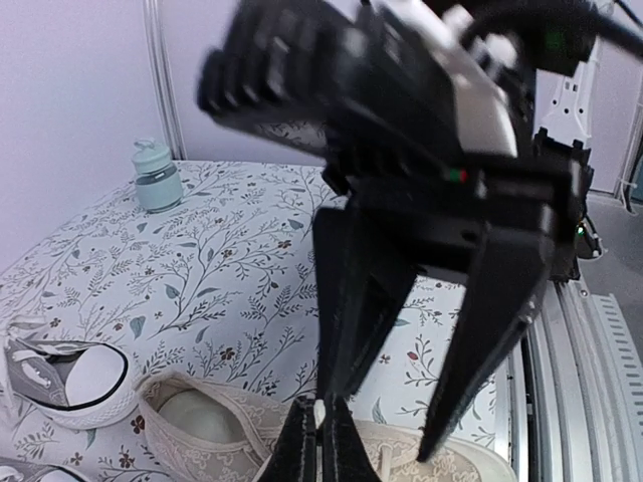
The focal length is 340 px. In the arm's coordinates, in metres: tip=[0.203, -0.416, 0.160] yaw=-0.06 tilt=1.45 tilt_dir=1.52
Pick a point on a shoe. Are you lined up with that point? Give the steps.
Shoe: at (50, 374)
Spot straight below the gripper: (319, 409)
Offset right in the picture ≈ -0.226 m
Offset up in the picture ≈ 0.063 m
Picture right, in the arm's axes = (cos(yaw), sin(yaw)) = (cos(-0.06), sin(-0.06)) = (0.998, -0.060)
Picture up, in the arm's axes = (-sin(yaw), cos(yaw)) = (0.060, 0.998)
Move = offset right · picture right + offset up · picture up = -0.226 · (0.998, -0.060) + 0.063 · (0.060, 0.998) = (-0.222, 0.076) m
Goal = tip + move = (0.203, -0.416) + (-0.222, 0.076) = (-0.019, -0.340) m
Length of the move = √((-0.222)² + 0.076²) = 0.235 m
Lined up (within 0.02 m)? 0.235 ≥ 0.02, so no
